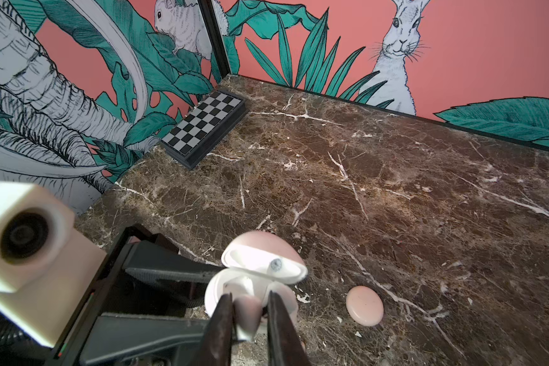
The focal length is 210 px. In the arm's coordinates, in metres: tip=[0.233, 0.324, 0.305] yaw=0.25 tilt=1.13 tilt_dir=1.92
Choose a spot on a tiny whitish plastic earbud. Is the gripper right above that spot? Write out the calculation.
Tiny whitish plastic earbud: pixel (248, 317)
Spot straight below the gripper: (287, 342)
Gap right in the picture ≈ -0.001 m
Gap up in the picture ≈ -0.003 m
Picture right, in the arm's axes = (cos(yaw), sin(yaw)) = (cos(0.25), sin(0.25)) = (0.969, 0.247)
Picture up, in the arm's axes = (-sin(yaw), cos(yaw)) = (-0.247, 0.969)
Move = gap right × picture right + gap up × picture up = -0.001 × (0.969, 0.247) + (-0.003) × (-0.247, 0.969) = (0.000, -0.003) m
New position = tip + move = (0.233, 0.324) + (0.000, -0.003) = (0.233, 0.321) m
Distance to move = √(0.000² + (-0.003)²) = 0.003 m
Lined up (within 0.02 m)? 0.003 < 0.02, so yes
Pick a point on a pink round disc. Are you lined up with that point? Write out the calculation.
Pink round disc: pixel (365, 310)
Spot straight below the gripper: (287, 342)
Gap right in the picture ≈ 0.117 m
Gap up in the picture ≈ 0.032 m
Picture right, in the arm's axes = (cos(yaw), sin(yaw)) = (cos(0.25), sin(0.25)) = (0.969, 0.247)
Picture up, in the arm's axes = (-sin(yaw), cos(yaw)) = (-0.247, 0.969)
Move = gap right × picture right + gap up × picture up = 0.117 × (0.969, 0.247) + 0.032 × (-0.247, 0.969) = (0.105, 0.060) m
New position = tip + move = (0.233, 0.324) + (0.105, 0.060) = (0.338, 0.384) m
Distance to move = √(0.105² + 0.060²) = 0.121 m
Lined up (within 0.02 m)? 0.121 ≥ 0.02, so no
